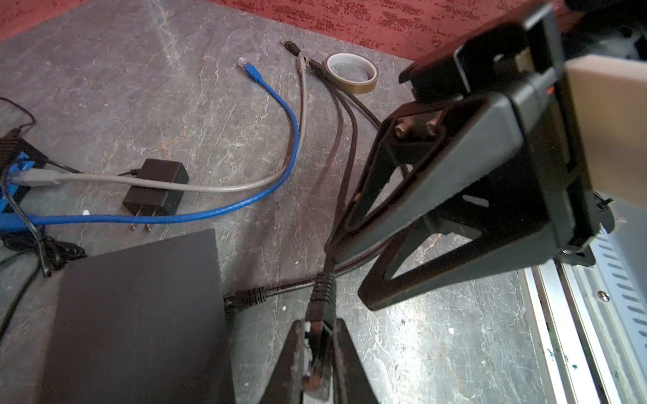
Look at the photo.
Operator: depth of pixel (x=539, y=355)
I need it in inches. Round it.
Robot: 8 inches
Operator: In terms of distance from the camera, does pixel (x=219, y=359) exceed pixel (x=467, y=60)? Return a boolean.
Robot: True
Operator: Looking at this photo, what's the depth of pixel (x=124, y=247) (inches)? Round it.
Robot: 8 inches
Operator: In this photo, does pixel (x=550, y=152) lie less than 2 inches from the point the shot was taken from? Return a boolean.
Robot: False
